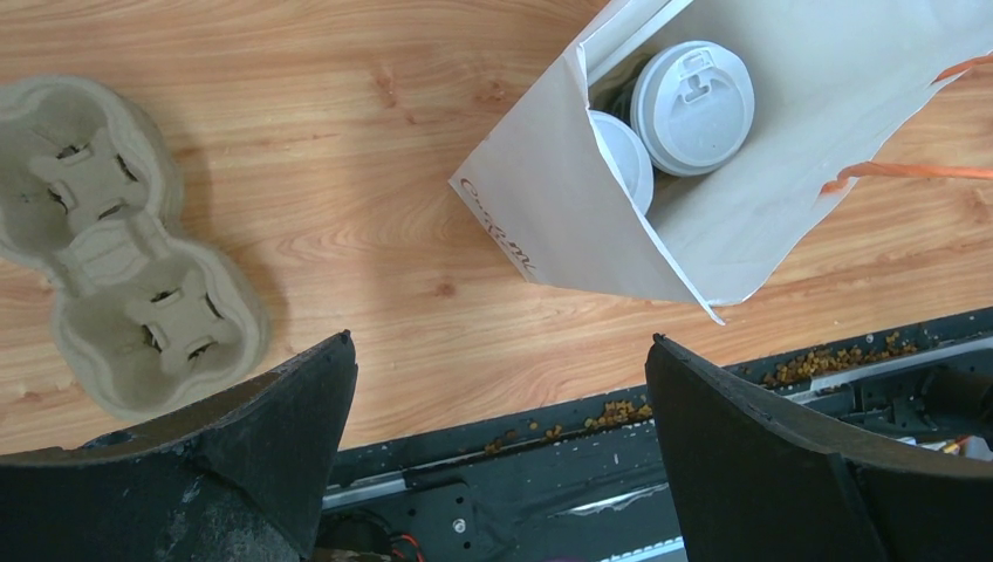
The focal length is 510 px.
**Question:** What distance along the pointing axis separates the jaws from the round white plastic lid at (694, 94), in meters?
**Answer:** 0.236 meters

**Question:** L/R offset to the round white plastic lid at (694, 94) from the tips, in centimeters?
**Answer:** Right 12.9 centimeters

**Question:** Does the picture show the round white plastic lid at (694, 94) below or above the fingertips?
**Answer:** Above

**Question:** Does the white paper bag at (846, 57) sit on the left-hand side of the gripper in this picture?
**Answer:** Nope

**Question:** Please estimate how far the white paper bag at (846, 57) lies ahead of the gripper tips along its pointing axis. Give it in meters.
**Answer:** 0.213 meters

